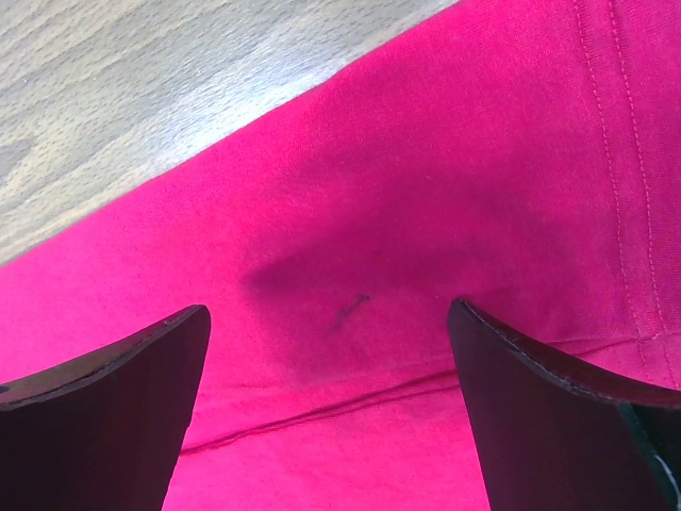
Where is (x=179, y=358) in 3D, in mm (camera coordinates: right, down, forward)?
(-47, 29, 122)

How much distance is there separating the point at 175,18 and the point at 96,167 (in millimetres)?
68

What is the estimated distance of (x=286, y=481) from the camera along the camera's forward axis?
208 mm

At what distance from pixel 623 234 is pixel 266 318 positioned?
0.427 ft

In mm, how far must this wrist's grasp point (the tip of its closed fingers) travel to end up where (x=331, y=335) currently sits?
23

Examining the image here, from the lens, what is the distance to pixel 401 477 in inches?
7.42

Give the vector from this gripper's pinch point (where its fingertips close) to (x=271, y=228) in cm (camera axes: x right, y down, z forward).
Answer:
(-2.1, -3.0, 0.8)

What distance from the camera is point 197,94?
0.145 metres

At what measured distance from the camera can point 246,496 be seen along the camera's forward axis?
0.220 meters

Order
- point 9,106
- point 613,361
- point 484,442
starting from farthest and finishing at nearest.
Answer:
1. point 9,106
2. point 613,361
3. point 484,442

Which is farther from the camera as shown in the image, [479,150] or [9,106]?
[9,106]

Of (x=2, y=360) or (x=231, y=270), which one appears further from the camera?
(x=2, y=360)

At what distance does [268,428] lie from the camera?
19.7 cm

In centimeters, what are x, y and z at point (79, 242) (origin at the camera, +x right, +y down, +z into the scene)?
(-11.6, -0.7, 18.3)

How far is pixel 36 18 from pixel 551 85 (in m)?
0.175

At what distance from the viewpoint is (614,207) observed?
0.413 feet

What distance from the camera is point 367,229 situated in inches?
5.85

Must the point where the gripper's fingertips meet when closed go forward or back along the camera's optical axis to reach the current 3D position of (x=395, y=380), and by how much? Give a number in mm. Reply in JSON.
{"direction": "forward", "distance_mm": 20}

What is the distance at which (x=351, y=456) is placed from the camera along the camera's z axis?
19.1 centimetres

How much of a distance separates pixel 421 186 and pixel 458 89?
0.031 m

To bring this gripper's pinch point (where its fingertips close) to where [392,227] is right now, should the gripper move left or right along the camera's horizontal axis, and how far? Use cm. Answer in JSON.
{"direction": "right", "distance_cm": 2.2}

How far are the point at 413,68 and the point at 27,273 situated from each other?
0.197 meters

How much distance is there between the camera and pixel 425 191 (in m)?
0.138

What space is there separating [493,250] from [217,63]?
0.364 feet

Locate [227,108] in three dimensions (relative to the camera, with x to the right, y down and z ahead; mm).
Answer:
(-40, -52, 144)

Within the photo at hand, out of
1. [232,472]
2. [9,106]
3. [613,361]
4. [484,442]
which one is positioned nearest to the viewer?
[484,442]
